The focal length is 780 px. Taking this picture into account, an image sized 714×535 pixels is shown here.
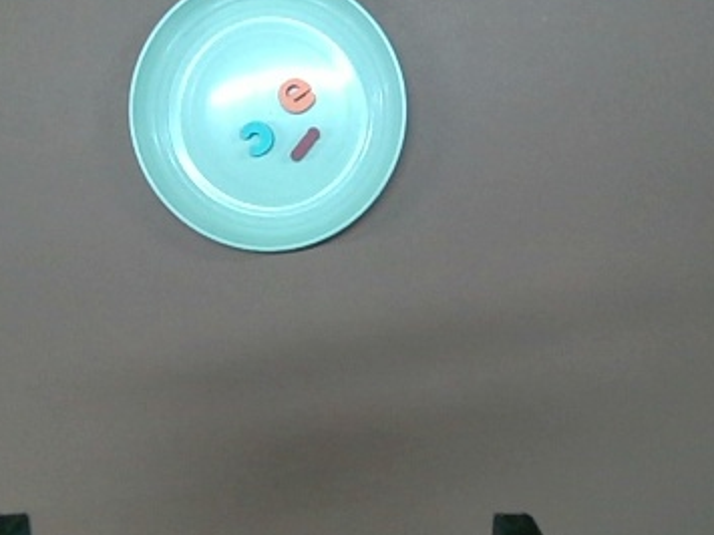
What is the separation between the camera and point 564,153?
22.67 inches

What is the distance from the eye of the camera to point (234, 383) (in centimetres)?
59.4

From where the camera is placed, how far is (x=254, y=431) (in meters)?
0.60

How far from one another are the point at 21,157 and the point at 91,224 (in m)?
0.07

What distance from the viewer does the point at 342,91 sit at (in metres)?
0.56

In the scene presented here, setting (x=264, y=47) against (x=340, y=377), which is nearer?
(x=264, y=47)

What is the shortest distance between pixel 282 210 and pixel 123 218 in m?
0.12

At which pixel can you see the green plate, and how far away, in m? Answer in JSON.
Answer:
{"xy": [206, 171], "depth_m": 0.564}

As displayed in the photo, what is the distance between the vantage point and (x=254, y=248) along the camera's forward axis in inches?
21.97

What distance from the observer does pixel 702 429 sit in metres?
0.61

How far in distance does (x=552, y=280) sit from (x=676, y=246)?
0.310ft

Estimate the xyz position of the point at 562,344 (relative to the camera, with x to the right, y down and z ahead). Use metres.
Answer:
(0.153, 0.057, 0.595)

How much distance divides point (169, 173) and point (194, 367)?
0.486ft

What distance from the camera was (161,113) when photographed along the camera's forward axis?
55.2cm

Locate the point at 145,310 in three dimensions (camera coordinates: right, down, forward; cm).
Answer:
(-16.0, 3.3, 58.5)

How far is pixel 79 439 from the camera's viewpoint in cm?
59.7

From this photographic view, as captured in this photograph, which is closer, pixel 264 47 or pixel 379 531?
pixel 264 47
